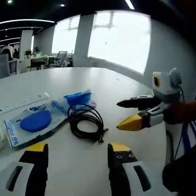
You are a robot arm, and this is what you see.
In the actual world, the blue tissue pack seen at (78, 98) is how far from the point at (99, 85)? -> ~30 centimetres
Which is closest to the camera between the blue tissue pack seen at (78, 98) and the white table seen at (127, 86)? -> The blue tissue pack
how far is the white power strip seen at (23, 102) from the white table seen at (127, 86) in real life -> ~79 centimetres
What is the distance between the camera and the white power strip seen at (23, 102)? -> ~27 centimetres
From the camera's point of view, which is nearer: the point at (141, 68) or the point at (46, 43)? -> The point at (141, 68)
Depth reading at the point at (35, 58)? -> ~220 centimetres
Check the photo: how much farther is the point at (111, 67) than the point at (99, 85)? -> ~163 centimetres
